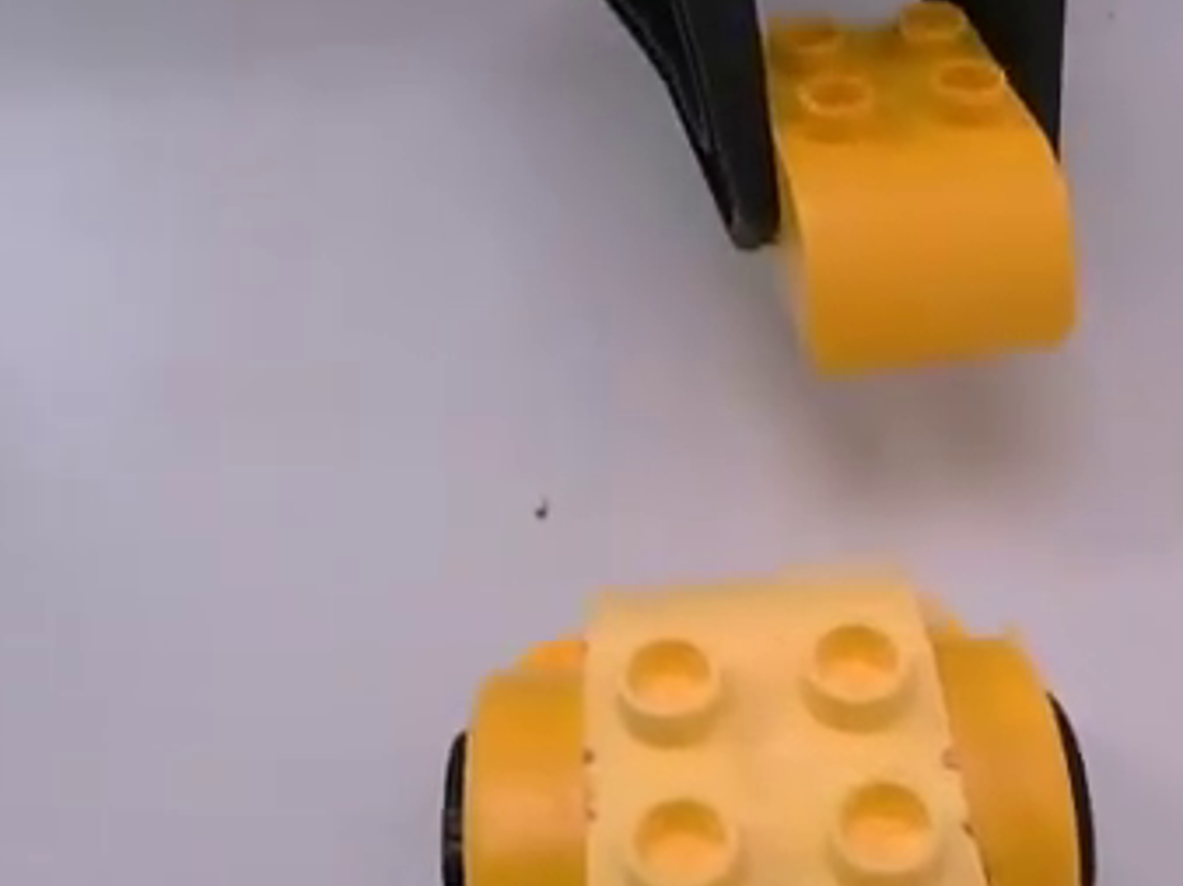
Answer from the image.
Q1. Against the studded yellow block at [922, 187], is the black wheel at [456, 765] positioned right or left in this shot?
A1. left

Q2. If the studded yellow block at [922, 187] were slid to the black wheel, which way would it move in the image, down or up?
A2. down

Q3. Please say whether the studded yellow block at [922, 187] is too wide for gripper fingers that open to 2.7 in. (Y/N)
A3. N

